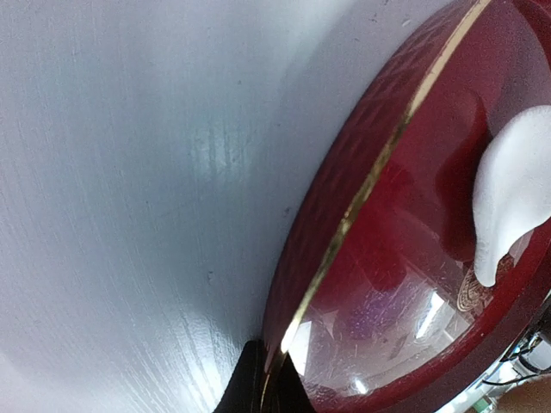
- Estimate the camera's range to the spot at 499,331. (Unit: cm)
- 18.7 centimetres
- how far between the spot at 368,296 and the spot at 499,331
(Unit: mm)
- 209 millimetres
